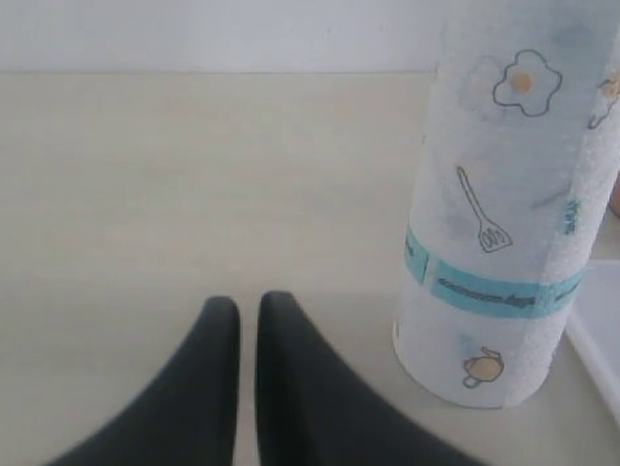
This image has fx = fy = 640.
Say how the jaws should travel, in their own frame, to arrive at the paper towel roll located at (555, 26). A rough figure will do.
Measured from the fingertips in the gripper's frame, the paper towel roll located at (555, 26) lies 10 centimeters to the right, 5 centimeters up and 13 centimeters forward.
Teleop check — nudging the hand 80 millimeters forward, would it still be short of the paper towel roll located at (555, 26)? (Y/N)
Y
